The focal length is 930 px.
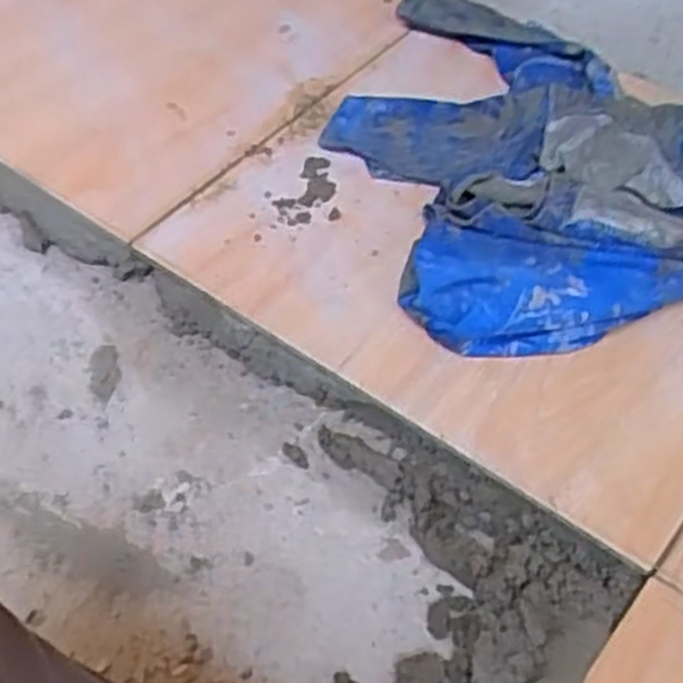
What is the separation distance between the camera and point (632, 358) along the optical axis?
592mm

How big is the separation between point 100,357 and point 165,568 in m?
0.166

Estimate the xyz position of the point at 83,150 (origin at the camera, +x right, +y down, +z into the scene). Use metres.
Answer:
(-0.197, -0.146, 0.719)

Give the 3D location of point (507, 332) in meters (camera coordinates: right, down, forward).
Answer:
(0.102, -0.005, 0.575)

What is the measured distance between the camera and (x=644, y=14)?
0.901m

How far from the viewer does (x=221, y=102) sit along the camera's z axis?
764 mm

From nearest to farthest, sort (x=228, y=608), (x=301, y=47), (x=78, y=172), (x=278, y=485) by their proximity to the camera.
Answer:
(x=228, y=608), (x=278, y=485), (x=78, y=172), (x=301, y=47)

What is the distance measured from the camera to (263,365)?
0.612m

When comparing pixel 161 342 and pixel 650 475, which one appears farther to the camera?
pixel 161 342

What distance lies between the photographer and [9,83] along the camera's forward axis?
2.593ft

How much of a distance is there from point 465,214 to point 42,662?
39.6 cm

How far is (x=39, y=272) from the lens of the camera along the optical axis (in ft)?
2.231

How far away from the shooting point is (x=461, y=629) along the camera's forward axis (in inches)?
19.68

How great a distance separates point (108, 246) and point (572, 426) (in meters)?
0.345

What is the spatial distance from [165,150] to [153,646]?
0.380 m

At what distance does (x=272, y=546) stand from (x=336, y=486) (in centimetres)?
5.5

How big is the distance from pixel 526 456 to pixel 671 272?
0.549 feet

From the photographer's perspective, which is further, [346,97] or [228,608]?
[346,97]

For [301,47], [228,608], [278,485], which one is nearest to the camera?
[228,608]

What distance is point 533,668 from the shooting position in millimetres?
467

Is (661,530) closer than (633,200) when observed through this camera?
Yes

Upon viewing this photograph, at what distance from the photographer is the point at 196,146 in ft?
2.361

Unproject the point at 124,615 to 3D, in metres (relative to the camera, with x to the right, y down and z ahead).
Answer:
(-0.121, 0.152, 0.508)
